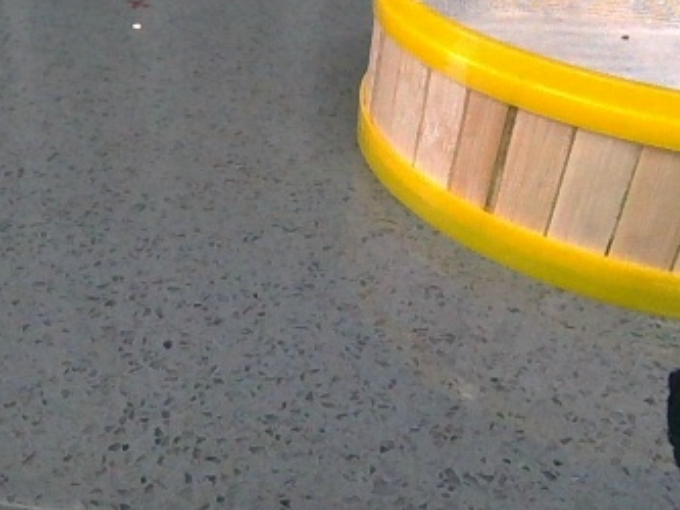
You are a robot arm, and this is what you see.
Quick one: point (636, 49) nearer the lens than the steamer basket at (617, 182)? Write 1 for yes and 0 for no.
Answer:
0
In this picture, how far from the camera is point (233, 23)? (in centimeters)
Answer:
The depth is 44.4cm.
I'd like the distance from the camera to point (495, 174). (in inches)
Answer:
10.0in or so.
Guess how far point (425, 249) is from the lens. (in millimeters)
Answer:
269mm from the camera.
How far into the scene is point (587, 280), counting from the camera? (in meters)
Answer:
Roughly 0.251m from the viewpoint.
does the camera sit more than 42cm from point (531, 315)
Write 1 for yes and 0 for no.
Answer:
0
